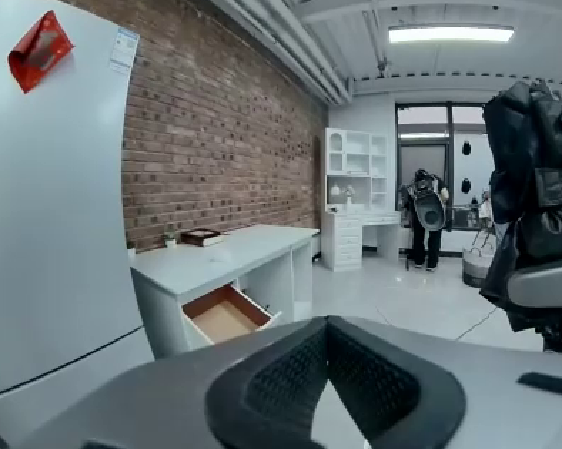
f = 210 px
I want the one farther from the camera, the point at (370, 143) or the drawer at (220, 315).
point at (370, 143)
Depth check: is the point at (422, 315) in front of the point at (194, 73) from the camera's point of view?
nope
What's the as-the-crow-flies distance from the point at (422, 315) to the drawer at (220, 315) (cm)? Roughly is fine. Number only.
154
